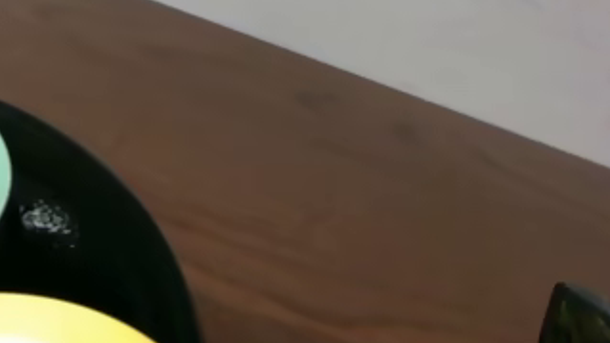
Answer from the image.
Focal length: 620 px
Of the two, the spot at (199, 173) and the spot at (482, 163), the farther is the spot at (482, 163).
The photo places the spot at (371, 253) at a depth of 40.9 cm.
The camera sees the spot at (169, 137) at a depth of 42.9 cm.
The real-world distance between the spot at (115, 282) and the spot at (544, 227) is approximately 35.3 cm.
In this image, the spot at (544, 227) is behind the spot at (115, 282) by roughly 21.8 cm.
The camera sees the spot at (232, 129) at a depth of 46.7 cm.
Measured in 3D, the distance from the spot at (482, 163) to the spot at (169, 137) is 28.9 cm.
